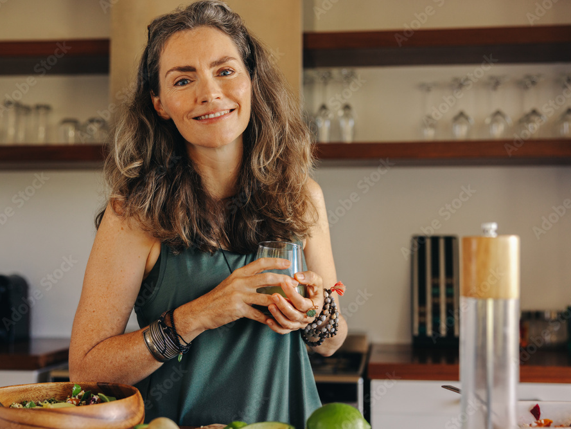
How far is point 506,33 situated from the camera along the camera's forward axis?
2265mm

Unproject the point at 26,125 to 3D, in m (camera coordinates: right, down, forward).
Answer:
(-1.34, -0.46, 2.70)

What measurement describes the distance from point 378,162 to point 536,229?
828 mm

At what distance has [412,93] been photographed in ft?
8.55

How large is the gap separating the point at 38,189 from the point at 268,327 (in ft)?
7.10

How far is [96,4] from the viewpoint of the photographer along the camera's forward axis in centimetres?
282

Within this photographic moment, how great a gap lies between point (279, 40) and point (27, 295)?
5.98 ft

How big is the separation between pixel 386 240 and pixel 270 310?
1816 mm

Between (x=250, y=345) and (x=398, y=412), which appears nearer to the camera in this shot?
(x=250, y=345)

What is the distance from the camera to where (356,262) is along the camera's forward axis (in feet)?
8.58

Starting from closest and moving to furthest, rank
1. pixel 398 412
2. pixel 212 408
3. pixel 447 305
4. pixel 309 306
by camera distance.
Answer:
pixel 309 306, pixel 212 408, pixel 398 412, pixel 447 305

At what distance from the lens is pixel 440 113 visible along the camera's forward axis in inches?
101

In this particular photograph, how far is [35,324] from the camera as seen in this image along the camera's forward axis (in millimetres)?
2734

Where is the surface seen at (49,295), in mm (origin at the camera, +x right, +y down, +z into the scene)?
(-1235, 424, 2742)

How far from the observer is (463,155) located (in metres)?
2.23

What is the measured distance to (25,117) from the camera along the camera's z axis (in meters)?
2.69

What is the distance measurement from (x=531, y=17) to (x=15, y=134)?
2.65 metres

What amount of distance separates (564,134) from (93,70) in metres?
2.30

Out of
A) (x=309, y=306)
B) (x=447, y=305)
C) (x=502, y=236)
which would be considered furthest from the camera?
(x=447, y=305)

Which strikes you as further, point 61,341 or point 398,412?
point 61,341

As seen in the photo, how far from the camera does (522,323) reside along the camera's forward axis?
2.28 m

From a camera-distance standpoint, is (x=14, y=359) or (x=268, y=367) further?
(x=14, y=359)

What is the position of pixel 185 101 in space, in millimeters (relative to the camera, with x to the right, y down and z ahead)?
(-206, -232, 1076)
